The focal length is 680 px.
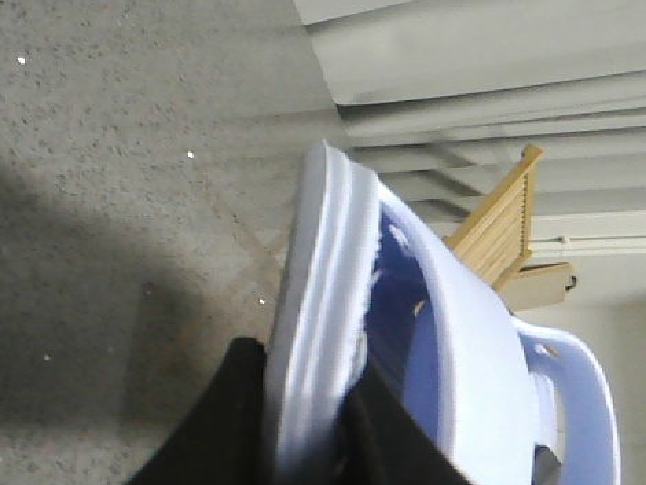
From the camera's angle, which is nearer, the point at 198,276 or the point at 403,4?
the point at 198,276

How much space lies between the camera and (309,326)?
0.092 m

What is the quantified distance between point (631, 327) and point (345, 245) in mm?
1930

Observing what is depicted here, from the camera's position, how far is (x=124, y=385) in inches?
14.73

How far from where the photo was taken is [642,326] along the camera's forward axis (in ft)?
6.013

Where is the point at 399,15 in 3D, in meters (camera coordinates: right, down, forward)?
(0.092, -0.274, 0.808)

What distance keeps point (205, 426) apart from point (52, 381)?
25.5cm

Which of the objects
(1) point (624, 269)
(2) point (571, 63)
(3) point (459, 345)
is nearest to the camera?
(3) point (459, 345)

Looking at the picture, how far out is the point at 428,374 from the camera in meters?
0.149

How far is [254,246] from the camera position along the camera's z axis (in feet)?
1.944

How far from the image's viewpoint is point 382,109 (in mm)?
1015

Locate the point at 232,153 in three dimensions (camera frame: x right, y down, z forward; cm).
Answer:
(-7.4, -7.3, 54.7)

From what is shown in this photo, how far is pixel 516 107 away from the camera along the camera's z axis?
95.5cm

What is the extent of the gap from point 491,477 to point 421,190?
1.118 metres

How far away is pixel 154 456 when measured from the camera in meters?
0.078

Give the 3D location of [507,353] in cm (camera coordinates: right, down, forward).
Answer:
(4.1, 2.5, 15.6)

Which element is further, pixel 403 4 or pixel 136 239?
pixel 403 4

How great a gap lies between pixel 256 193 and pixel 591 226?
925 mm

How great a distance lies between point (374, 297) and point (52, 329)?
207 millimetres

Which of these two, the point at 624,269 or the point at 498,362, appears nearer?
the point at 498,362

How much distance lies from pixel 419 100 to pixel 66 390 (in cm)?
77.0

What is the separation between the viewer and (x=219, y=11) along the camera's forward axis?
20.68 inches

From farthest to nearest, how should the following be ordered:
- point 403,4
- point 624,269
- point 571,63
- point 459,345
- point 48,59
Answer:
1. point 624,269
2. point 571,63
3. point 403,4
4. point 48,59
5. point 459,345
